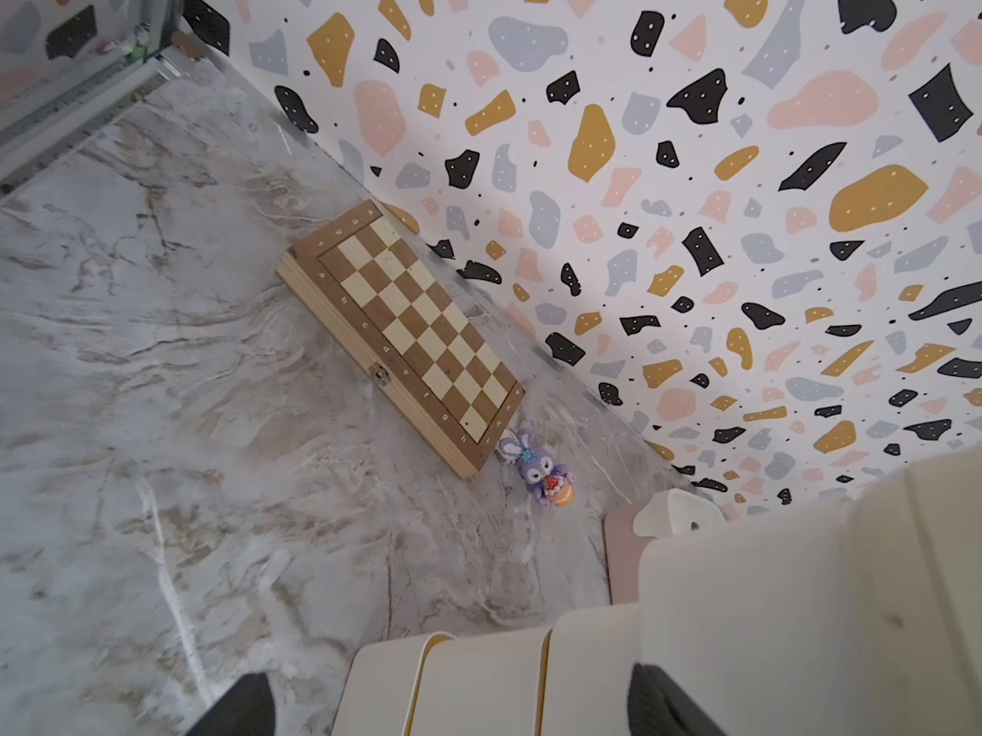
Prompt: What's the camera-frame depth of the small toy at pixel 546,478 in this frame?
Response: 0.490 metres

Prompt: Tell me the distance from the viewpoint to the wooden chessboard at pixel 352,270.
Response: 0.415 metres

